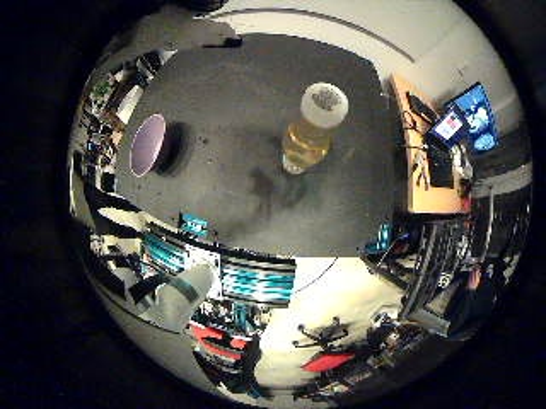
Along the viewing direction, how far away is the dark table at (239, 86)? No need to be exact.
That's 14 inches.
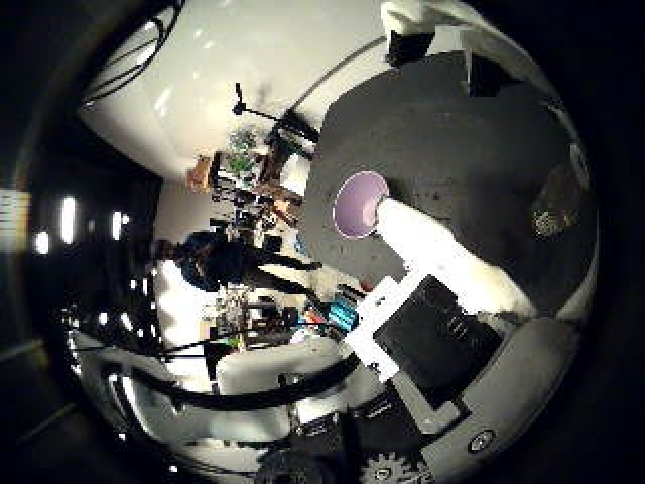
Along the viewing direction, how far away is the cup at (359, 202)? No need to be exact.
That's 18 inches.
